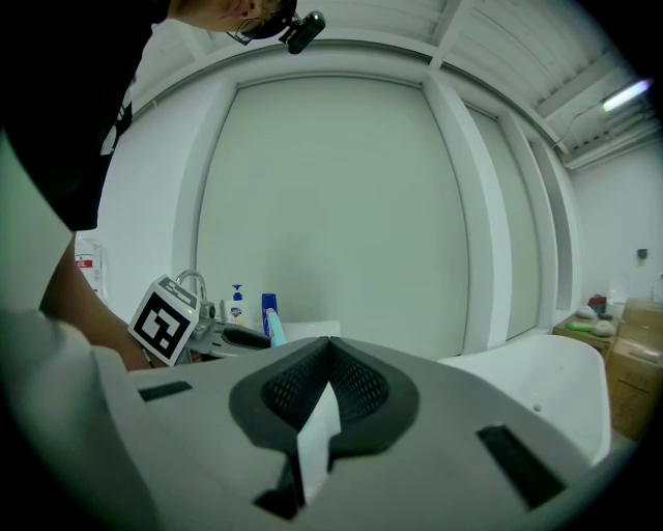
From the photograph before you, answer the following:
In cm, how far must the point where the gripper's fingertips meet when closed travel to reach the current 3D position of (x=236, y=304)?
51.2

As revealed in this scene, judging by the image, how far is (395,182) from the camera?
0.765 meters

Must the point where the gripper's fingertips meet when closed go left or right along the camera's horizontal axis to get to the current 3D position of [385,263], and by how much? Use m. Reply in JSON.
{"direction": "right", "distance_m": 0.266}

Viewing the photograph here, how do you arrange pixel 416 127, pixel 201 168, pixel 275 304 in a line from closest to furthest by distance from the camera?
pixel 275 304, pixel 201 168, pixel 416 127

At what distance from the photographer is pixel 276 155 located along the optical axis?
29.36 inches

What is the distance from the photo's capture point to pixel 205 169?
2.353ft

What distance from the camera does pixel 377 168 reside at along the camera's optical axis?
30.11 inches

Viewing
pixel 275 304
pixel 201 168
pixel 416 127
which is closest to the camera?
pixel 275 304

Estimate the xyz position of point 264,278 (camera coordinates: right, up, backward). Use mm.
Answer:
(-322, -76, -706)

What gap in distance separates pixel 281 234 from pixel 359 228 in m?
0.380

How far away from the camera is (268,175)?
737 mm

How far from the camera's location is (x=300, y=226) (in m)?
0.728

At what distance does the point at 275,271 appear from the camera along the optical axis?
0.711 m

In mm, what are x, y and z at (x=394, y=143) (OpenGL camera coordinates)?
(375, 722, -782)

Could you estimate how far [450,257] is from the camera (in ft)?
2.482

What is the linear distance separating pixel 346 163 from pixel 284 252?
574 mm

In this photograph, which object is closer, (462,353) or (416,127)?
(462,353)

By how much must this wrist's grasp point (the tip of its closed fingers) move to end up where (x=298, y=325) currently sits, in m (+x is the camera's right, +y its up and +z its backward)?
(-0.125, -0.193, -0.475)

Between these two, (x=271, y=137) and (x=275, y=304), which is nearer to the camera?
(x=275, y=304)

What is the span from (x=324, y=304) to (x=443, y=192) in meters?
0.939

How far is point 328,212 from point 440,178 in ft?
2.416

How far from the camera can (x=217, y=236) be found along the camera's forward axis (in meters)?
0.708

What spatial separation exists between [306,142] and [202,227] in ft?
2.461

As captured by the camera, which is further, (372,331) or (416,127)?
(416,127)

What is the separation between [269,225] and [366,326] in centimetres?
67.4

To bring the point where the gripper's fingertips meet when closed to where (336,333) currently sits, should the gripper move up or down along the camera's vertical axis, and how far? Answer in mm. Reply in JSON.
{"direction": "down", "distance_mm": 216}

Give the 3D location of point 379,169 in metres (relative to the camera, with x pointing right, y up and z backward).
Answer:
(0.258, 0.508, -0.765)
